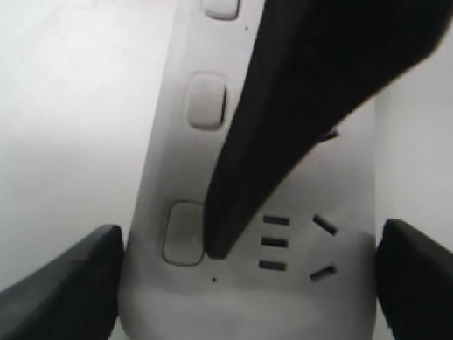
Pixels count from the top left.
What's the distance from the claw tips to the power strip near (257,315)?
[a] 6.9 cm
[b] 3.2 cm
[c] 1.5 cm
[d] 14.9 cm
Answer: [c]
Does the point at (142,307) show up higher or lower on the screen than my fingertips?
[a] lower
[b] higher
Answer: [a]
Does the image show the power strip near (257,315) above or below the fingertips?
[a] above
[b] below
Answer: [b]
